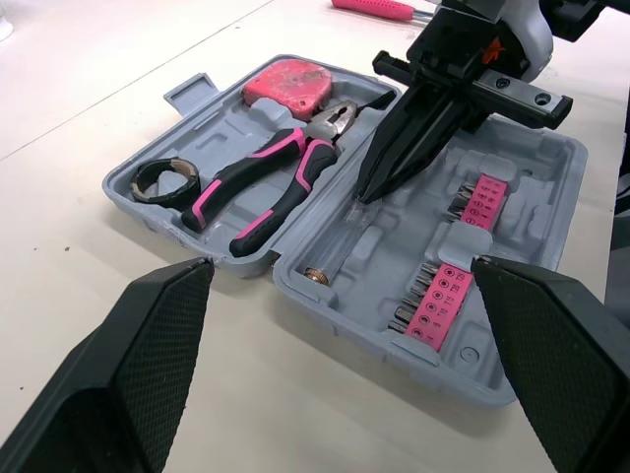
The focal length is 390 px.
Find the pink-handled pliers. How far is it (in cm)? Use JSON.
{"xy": [238, 180], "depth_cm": 24.4}
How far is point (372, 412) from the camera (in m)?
0.17
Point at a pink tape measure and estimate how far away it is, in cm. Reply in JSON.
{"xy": [290, 83], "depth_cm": 31.0}
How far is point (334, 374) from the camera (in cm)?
17.8
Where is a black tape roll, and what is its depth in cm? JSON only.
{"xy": [165, 179], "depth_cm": 25.2}
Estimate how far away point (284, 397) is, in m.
0.17
